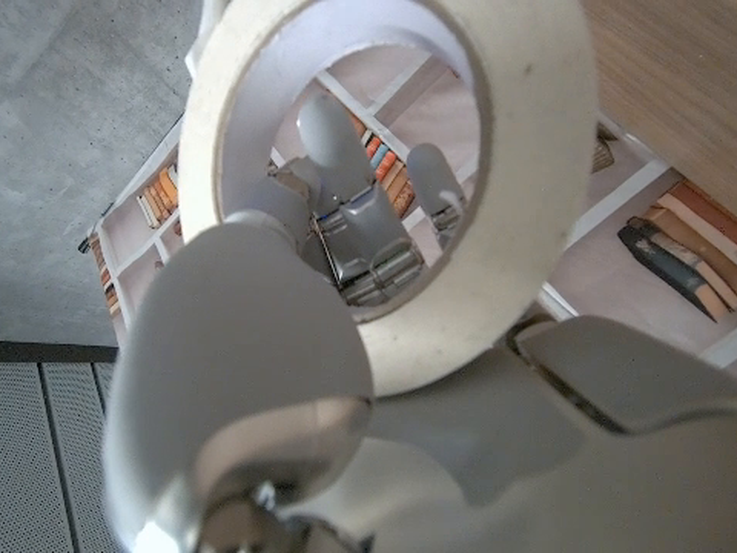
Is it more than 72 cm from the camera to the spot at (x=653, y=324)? No
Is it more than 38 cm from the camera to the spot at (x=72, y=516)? Yes
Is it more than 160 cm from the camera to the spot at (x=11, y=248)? No
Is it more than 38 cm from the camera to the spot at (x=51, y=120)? Yes
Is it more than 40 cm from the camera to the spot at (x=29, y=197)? Yes
